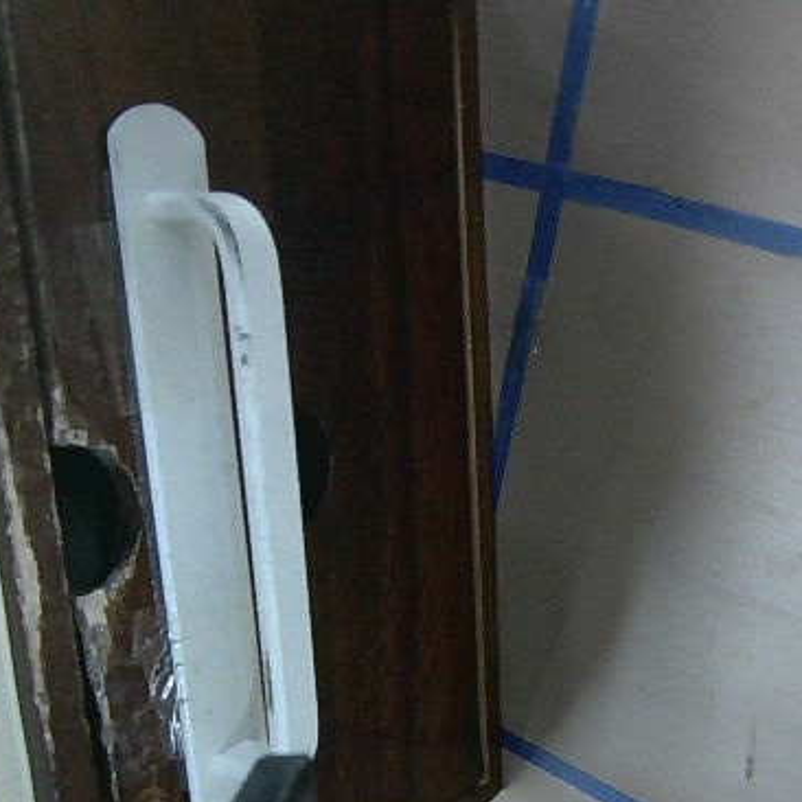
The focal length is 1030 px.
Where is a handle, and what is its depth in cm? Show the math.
Position in the image: (237, 636)
Opposite edges: (149, 471), (295, 454)
Apparent size = √((295 − 149)² + (471 − 454)²) = 147 px
Actual size ≈ 3.8 cm
Distance from the camera = focal length × actual size / apparent size = 1030 × 3.8 / 147 = 26.6 cm
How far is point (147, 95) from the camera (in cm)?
25.6
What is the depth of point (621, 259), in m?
0.37
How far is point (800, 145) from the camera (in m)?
0.33
